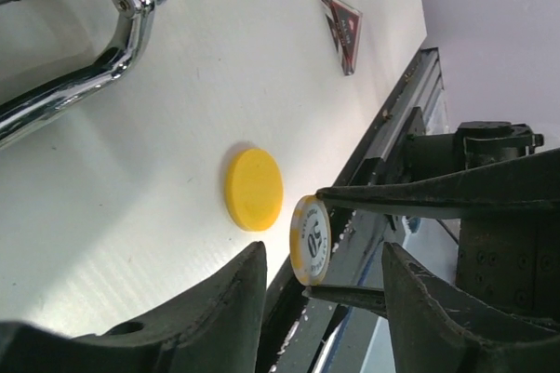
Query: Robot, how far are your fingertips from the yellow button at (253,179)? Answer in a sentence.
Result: The gap from the gripper tips to the yellow button at (253,179) is around 10.1 cm.
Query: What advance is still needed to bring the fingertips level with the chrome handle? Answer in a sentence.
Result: Along the gripper's pointing direction, the chrome handle lies ahead of the fingertips by 2.0 cm.
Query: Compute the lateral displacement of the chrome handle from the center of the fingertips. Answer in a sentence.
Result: Taken left-right from the claw, the chrome handle is located 9.4 cm left.
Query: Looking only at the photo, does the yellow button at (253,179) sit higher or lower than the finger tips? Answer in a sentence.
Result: In the photo, the yellow button at (253,179) appears higher than the finger tips.
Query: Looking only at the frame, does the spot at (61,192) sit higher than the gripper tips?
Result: Yes.
